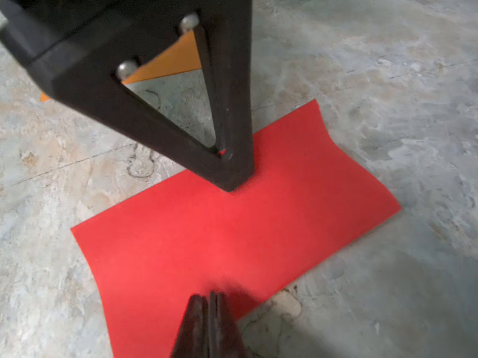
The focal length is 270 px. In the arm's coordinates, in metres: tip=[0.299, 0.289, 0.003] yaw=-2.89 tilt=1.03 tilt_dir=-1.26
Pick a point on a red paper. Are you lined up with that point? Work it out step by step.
Red paper: at (227, 245)
Spot straight below the gripper: (205, 314)
Error right in the image ≈ 0.009 m
Error up in the image ≈ 0.023 m
Image right, in the arm's axes = (cos(yaw), sin(yaw)) = (cos(-2.89), sin(-2.89)) = (-0.969, -0.249)
Image up, in the arm's axes = (-sin(yaw), cos(yaw)) = (0.249, -0.969)
Move = error right × image right + error up × image up = 0.009 × (-0.969, -0.249) + 0.023 × (0.249, -0.969) = (-0.003, -0.025) m
New position = tip + move = (0.299, 0.289) + (-0.003, -0.025) = (0.296, 0.264) m
Distance to move = √((-0.003)² + (-0.025)²) = 0.025 m
Lined up (within 0.02 m)? 0.025 ≥ 0.02, so no
